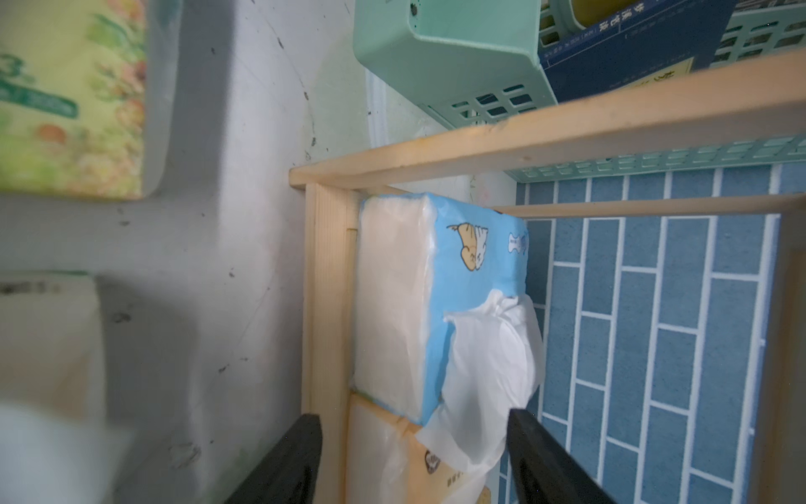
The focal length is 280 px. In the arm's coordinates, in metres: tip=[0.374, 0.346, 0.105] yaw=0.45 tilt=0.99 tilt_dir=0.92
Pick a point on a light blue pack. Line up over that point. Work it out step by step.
Light blue pack: at (472, 270)
Going straight down, the gripper lands at: (272, 355)
Offset right in the picture ≈ 0.068 m
Offset up in the picture ≈ 0.042 m
Picture right, in the arm's axes = (cos(yaw), sin(yaw)) = (cos(0.45), sin(0.45)) = (0.900, 0.435)
Picture up, in the arm's axes = (-sin(yaw), cos(yaw)) = (-0.435, 0.900)
Move = offset right × picture right + offset up × picture up = 0.068 × (0.900, 0.435) + 0.042 × (-0.435, 0.900) = (0.043, 0.067) m
Target = tip + move = (0.374, 0.346) + (0.043, 0.067) = (0.417, 0.413) m
Distance to move = √(0.043² + 0.067²) = 0.080 m
Lined up before moving (within 0.02 m)? 0.080 ≥ 0.02, so no
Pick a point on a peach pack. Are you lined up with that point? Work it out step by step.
Peach pack: at (384, 457)
Going straight down, the gripper lands at: (272, 355)
Offset right in the picture ≈ 0.025 m
Offset up in the picture ≈ -0.042 m
Picture right, in the arm's axes = (cos(yaw), sin(yaw)) = (cos(0.45), sin(0.45)) = (0.900, 0.435)
Picture up, in the arm's axes = (-sin(yaw), cos(yaw)) = (-0.435, 0.900)
Move = offset right × picture right + offset up × picture up = 0.025 × (0.900, 0.435) + (-0.042) × (-0.435, 0.900) = (0.041, -0.027) m
Target = tip + move = (0.374, 0.346) + (0.041, -0.027) = (0.415, 0.319) m
Distance to move = √(0.041² + (-0.027)²) = 0.049 m
Lined up (within 0.02 m)? 0.049 ≥ 0.02, so no
